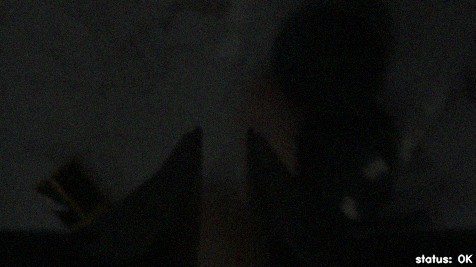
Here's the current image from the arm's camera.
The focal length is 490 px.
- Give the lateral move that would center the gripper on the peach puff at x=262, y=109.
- I'd say 1.6 cm to the right.
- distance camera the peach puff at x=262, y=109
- 20.9 cm from the camera.
